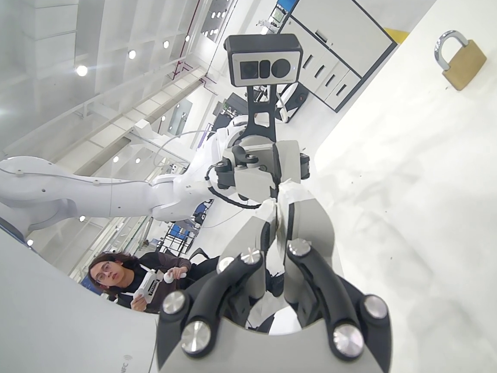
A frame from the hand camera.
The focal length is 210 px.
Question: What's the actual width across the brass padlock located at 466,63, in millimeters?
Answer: 44mm

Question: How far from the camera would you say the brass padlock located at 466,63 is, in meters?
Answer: 0.22m

